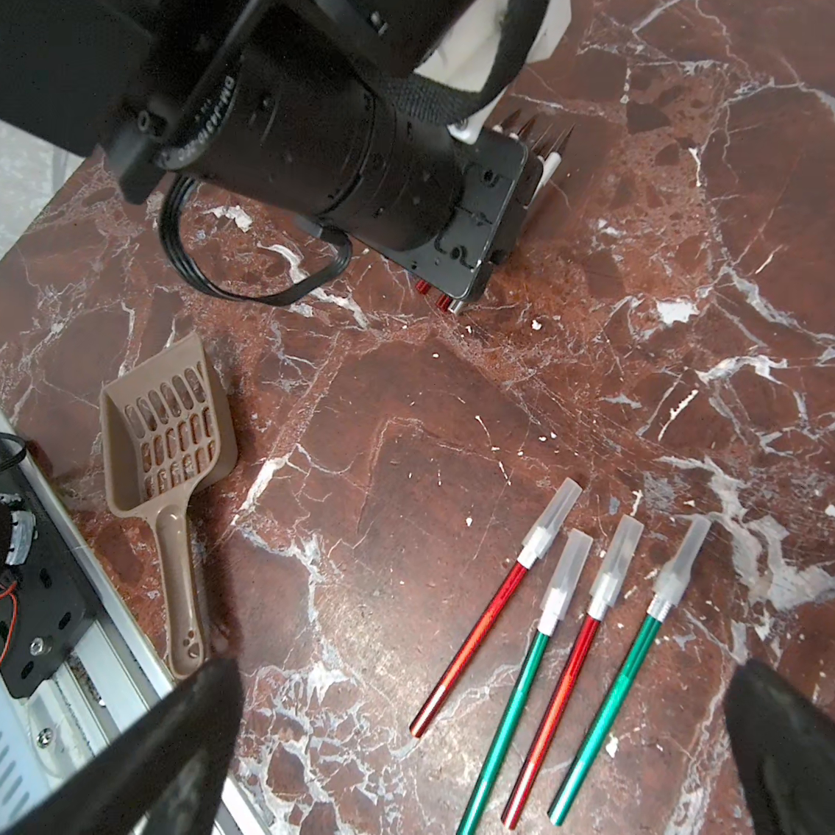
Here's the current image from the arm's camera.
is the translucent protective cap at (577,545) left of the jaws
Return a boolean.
False

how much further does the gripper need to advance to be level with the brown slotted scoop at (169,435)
About 9.2 inches

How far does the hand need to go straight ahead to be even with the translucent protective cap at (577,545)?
About 5.0 inches

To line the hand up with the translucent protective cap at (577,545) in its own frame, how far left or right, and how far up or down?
Right by 1.9 inches, down by 3.3 inches

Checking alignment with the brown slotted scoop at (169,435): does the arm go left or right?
Left

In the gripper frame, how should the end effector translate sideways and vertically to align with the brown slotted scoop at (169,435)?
Left by 8.6 inches, down by 3.5 inches

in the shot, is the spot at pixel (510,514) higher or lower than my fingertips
Higher

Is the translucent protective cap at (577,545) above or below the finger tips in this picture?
Above

